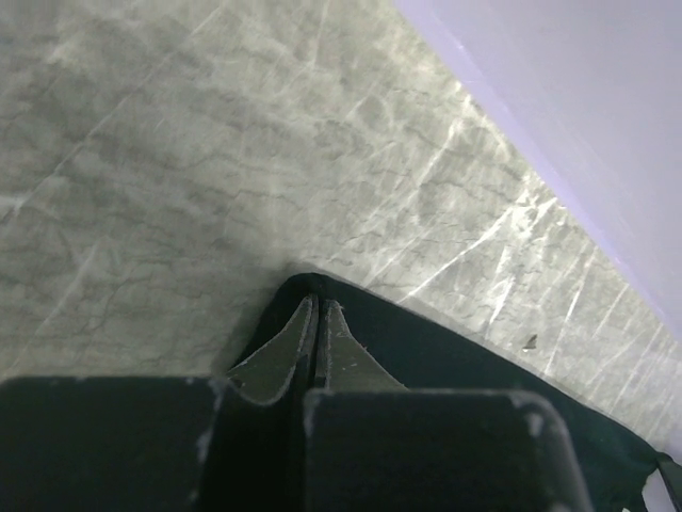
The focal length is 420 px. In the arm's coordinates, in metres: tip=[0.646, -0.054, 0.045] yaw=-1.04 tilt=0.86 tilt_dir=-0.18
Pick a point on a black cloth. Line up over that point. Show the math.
Black cloth: at (420, 352)
Going straight down, the gripper lands at: (295, 293)
Offset right in the picture ≈ 0.076 m
Offset up in the picture ≈ -0.050 m
Picture right, in the arm's axes = (cos(yaw), sin(yaw)) = (cos(-1.04), sin(-1.04)) = (0.506, -0.862)
Picture up, in the arm's axes = (-sin(yaw), cos(yaw)) = (0.862, 0.506)
Move = offset right × picture right + offset up × picture up = 0.076 × (0.506, -0.862) + (-0.050) × (0.862, 0.506) = (-0.005, -0.091) m
New position = tip + move = (0.646, -0.054) + (-0.005, -0.091) = (0.641, -0.145) m
Distance to move = √((-0.005)² + (-0.091)²) = 0.091 m
Already lined up (within 0.02 m)? 0.091 ≥ 0.02, so no
